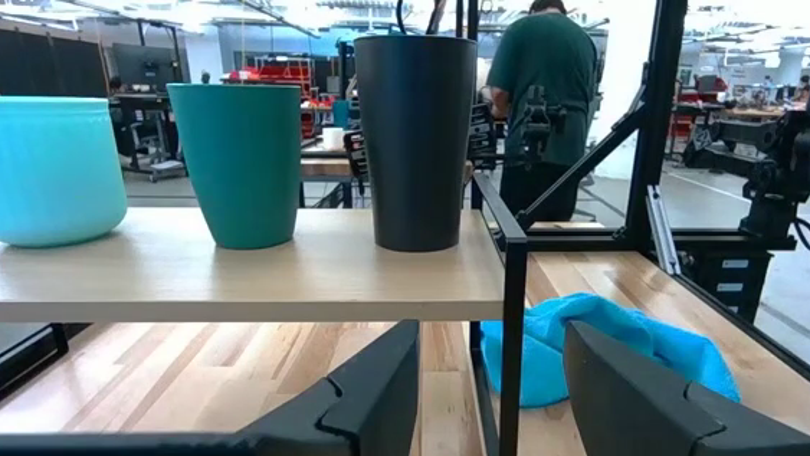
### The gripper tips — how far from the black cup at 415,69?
198 mm

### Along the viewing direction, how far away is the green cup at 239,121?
267 mm

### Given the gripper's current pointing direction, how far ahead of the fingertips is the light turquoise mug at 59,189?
185 mm

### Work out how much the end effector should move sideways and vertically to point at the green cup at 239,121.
left by 137 mm and up by 41 mm

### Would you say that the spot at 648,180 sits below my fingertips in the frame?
no

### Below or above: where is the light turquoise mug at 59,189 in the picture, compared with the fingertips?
above

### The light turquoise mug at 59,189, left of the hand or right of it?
left

